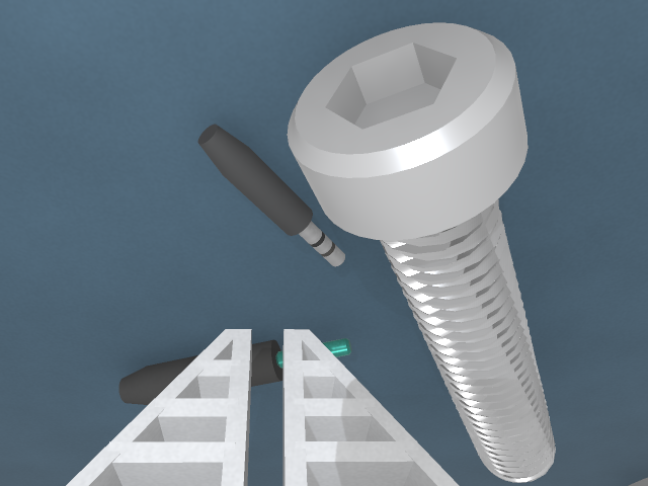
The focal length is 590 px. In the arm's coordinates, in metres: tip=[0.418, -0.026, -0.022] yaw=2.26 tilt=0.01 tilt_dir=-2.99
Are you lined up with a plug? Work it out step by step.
Plug: at (265, 189)
Going straight down, the gripper lands at: (268, 273)
Error right in the image ~ -0.001 m
Error up in the image ~ 0.029 m
Image right, in the arm's axes = (cos(yaw), sin(yaw)) = (cos(2.26), sin(2.26)) = (-0.636, 0.772)
Image up, in the arm's axes = (-sin(yaw), cos(yaw)) = (-0.772, -0.636)
Move = error right * image right + error up * image up = -0.001 * (-0.636, 0.772) + 0.029 * (-0.772, -0.636) = (-0.022, -0.019) m
Target = tip + move = (0.418, -0.026) + (-0.022, -0.019) = (0.396, -0.045) m
Length of the move = sqrt((-0.022)**2 + (-0.019)**2) = 0.029 m
Lined up (within 0.02 m)? 0.029 >= 0.02, so no
